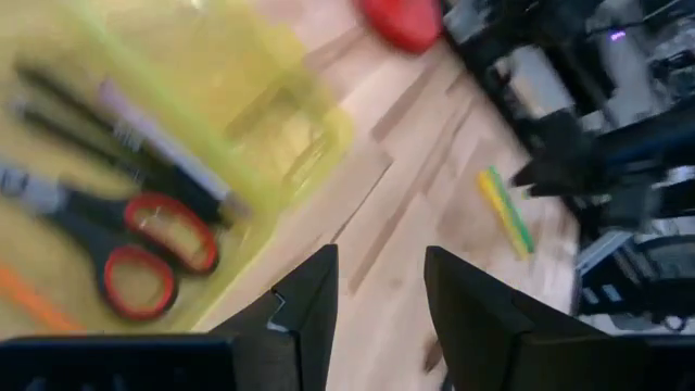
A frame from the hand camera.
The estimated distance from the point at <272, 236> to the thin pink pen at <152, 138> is 107mm.
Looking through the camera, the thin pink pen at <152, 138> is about 226mm away.
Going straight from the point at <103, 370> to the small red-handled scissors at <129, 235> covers 203mm.
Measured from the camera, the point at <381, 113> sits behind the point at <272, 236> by 125mm.
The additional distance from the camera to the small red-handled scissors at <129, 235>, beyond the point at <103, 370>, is 172mm.
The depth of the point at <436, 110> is 471mm.
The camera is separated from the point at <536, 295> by 476mm.
